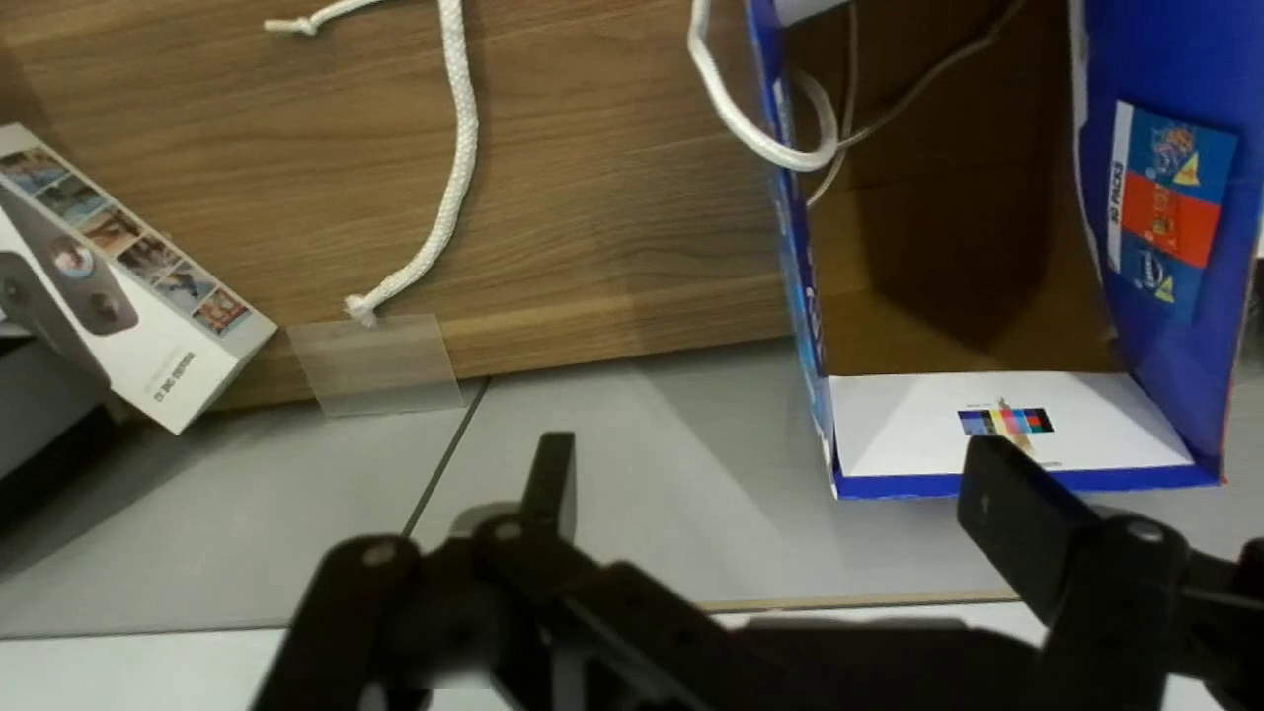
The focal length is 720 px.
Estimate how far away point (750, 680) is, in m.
0.074
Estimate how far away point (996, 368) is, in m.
0.424
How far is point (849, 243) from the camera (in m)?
0.514
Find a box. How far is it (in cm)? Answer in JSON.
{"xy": [107, 292], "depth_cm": 54.6}
